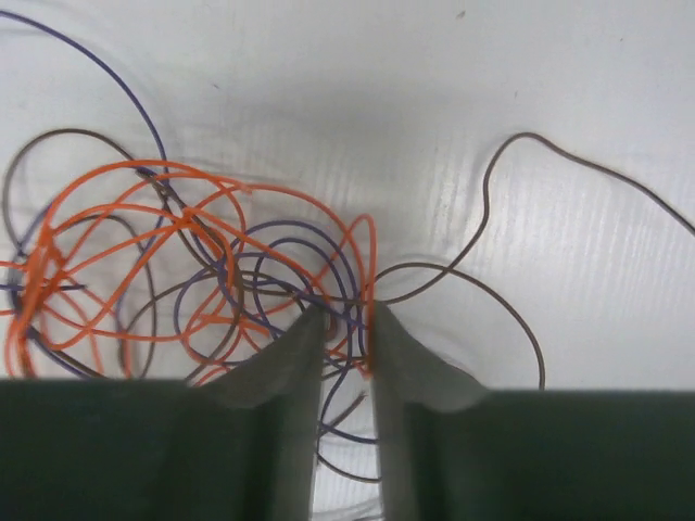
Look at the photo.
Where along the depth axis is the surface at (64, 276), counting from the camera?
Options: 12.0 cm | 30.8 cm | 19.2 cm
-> 19.2 cm
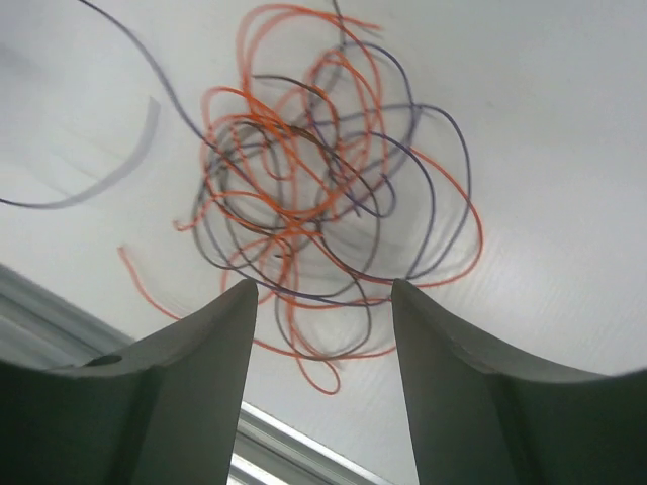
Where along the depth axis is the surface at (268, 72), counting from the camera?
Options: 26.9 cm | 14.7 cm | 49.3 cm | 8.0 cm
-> 26.9 cm
